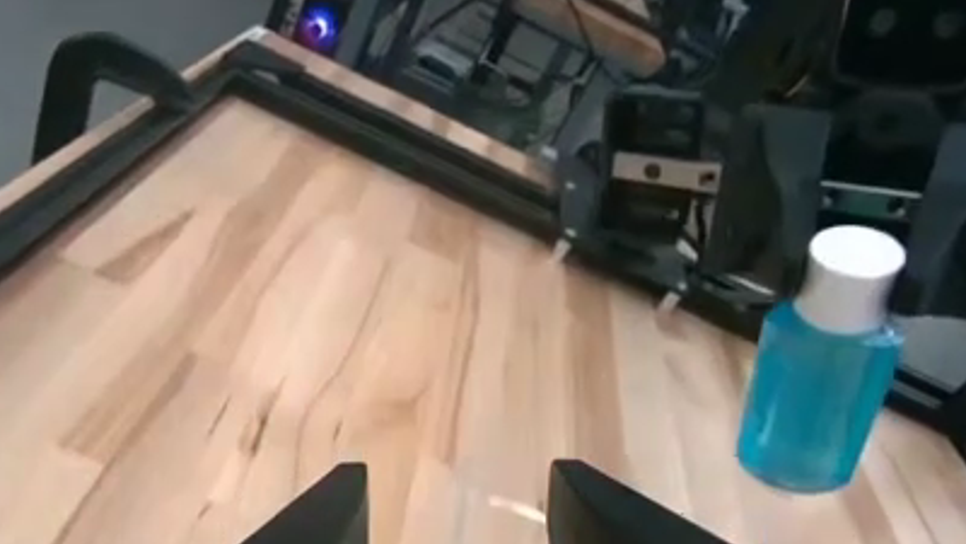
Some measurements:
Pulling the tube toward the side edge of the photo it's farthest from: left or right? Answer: Left
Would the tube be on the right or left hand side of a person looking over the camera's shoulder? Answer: Right
